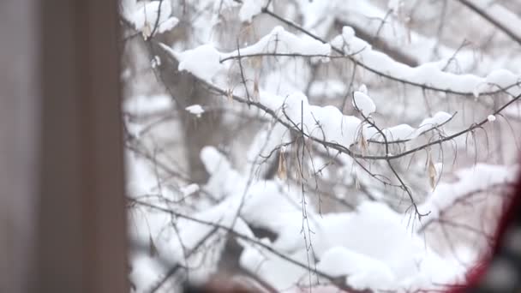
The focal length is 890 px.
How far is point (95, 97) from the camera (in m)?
1.86
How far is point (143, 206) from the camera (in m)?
1.95
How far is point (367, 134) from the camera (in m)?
1.75
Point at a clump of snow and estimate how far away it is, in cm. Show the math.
Location: (285, 45)
Edge pixels: (223, 54), (330, 45)
Size in the image = √((330 − 223)² + (54 − 45)²) = 107 px
True size ≈ 22.0 cm
Depth = focal length × true size ÷ size in the image = 890 × 22.0 ÷ 107 = 183.0 cm
